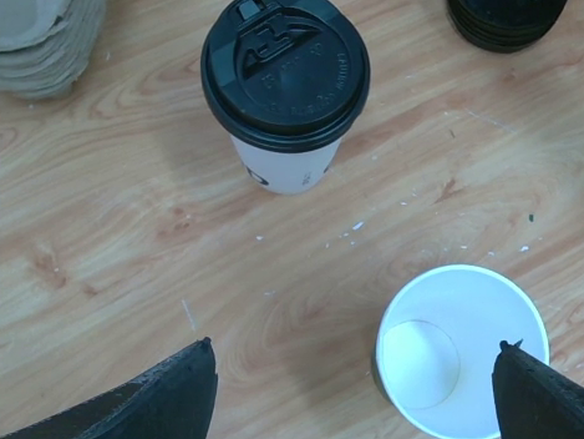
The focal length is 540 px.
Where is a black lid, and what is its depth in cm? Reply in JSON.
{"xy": [285, 71], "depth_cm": 27.7}
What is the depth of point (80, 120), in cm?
37.6
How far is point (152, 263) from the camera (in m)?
0.364
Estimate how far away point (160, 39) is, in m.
0.395
